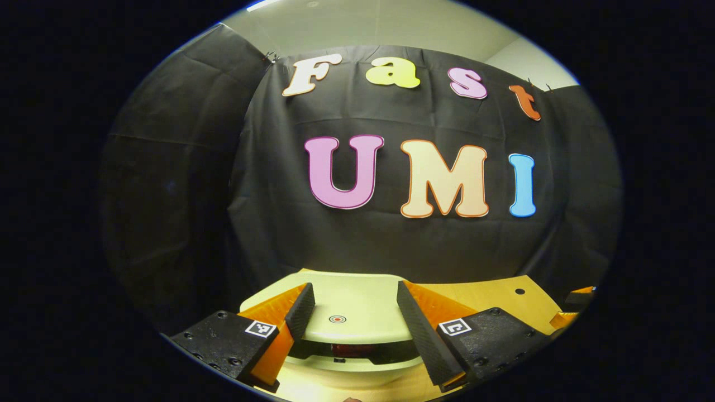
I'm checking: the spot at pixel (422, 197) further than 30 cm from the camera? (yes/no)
yes
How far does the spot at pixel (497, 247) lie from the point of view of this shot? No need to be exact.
about 55 cm
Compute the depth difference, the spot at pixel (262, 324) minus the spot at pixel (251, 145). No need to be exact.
about -60 cm
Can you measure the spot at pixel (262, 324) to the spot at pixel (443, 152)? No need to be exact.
about 66 cm
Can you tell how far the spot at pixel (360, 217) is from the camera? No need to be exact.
about 63 cm
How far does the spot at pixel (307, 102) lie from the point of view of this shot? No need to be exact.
about 60 cm
